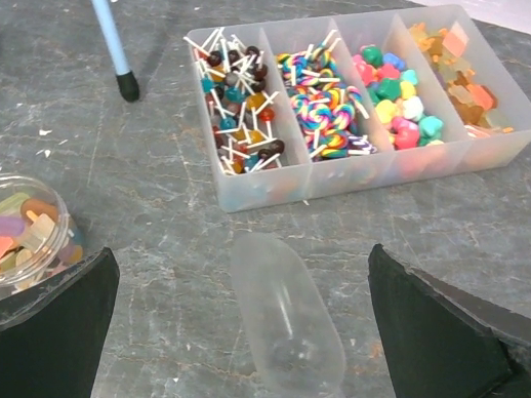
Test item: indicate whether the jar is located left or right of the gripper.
left
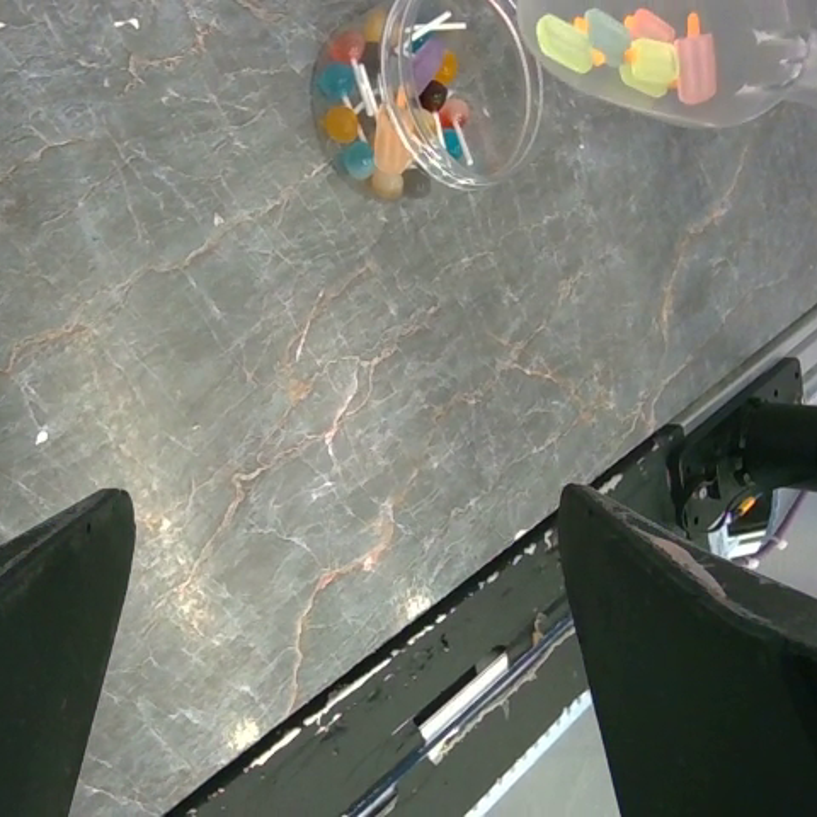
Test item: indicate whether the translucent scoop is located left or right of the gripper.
right
